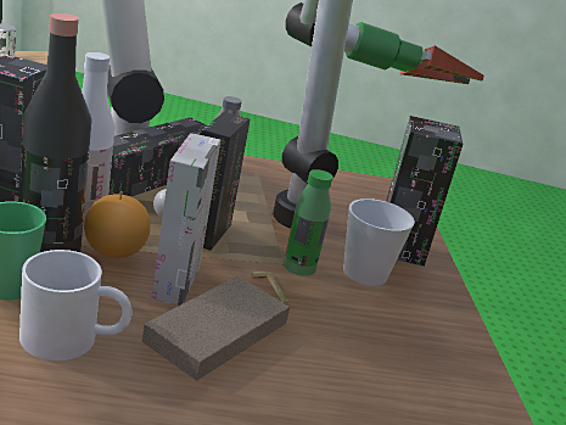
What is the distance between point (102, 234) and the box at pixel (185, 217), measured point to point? about 134 mm
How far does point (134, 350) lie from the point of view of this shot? about 779 mm
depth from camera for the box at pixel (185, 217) about 814 mm
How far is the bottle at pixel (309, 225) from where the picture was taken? about 947 mm
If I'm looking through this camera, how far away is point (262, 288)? about 936 mm
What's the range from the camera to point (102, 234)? about 886 mm
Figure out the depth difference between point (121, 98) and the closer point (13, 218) about 304 mm
